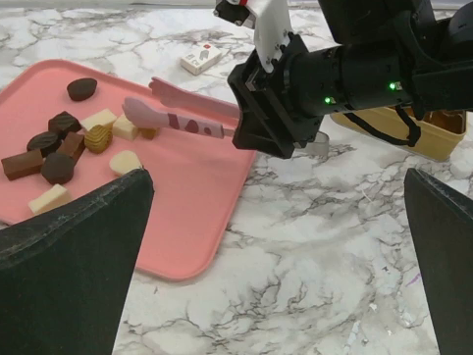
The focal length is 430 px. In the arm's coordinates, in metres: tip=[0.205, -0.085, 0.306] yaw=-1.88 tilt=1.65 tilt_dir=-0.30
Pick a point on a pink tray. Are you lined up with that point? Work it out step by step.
Pink tray: at (196, 166)
Where the gripper would land if lowered vertically: below the image
Offset right in the image ≈ -0.047 m
Offset up in the image ≈ 0.224 m
Image right, in the arm's axes = (cos(yaw), sin(yaw)) = (cos(-1.88), sin(-1.88)) = (-0.304, -0.953)
Image up, in the arm's axes = (-sin(yaw), cos(yaw)) = (0.953, -0.304)
Move = offset right × image right + offset up × image up = -0.047 × (-0.304, -0.953) + 0.224 × (0.953, -0.304) = (0.228, -0.023) m
New position = tip + move = (0.205, -0.085) + (0.228, -0.023) = (0.433, -0.108) m
Distance to move = √(0.228² + (-0.023)²) = 0.229 m
Lined up (within 0.02 m)? 0.229 ≥ 0.02, so no
